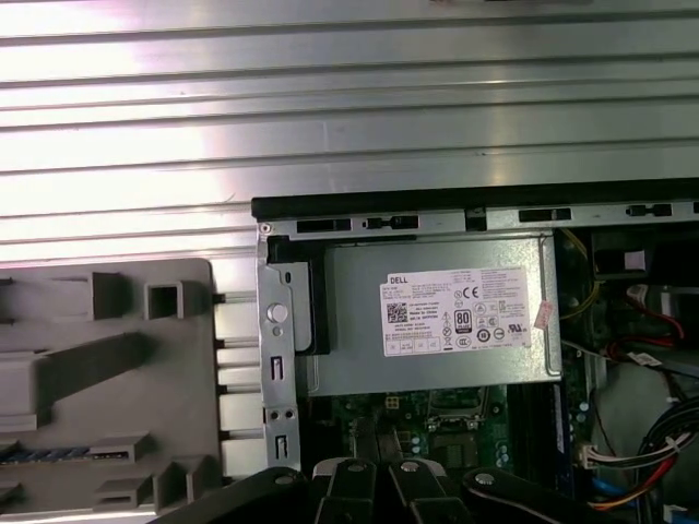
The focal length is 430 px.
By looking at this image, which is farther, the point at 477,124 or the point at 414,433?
the point at 477,124

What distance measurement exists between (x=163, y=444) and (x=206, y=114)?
0.962ft

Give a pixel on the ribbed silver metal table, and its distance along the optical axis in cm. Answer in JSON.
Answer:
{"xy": [327, 98], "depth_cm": 38.9}

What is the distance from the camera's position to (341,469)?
0.347 feet

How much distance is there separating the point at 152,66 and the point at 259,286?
0.959 feet

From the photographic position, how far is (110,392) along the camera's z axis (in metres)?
0.371

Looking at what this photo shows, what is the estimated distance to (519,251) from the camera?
22.7 centimetres

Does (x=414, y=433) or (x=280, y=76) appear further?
(x=280, y=76)

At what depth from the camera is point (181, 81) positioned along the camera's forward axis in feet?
1.270

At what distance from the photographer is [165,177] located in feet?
1.262

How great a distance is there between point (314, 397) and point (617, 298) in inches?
10.80

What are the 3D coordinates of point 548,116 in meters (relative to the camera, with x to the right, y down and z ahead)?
(0.183, -0.139, 0.392)

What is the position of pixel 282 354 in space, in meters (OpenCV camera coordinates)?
(-0.032, 0.042, 0.210)

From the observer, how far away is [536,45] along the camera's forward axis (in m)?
0.393

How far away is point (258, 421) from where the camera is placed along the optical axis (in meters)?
0.378

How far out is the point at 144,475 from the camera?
0.367 metres

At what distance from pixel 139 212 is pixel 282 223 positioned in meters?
0.229
